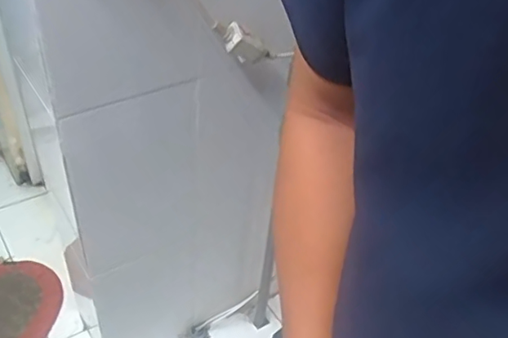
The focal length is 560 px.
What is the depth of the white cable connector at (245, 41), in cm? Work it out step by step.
Endpoints: (227, 26), (267, 58)
Physical size ≈ 8.5 cm
Apparent size = √((267 - 227)² + (58 - 26)²) = 51 px
Depth = focal length × physical size / apparent size = 560 × 8.5 / 51 = 93.3 cm
